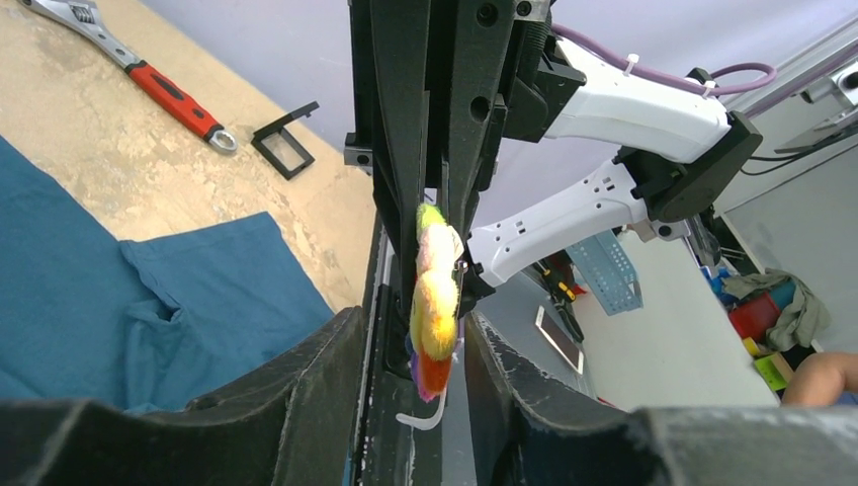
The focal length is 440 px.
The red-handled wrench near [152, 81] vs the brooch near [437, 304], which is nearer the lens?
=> The brooch
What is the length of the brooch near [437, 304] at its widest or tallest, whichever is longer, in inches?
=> 2.6 inches
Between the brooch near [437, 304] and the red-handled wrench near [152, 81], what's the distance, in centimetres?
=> 51.9 centimetres
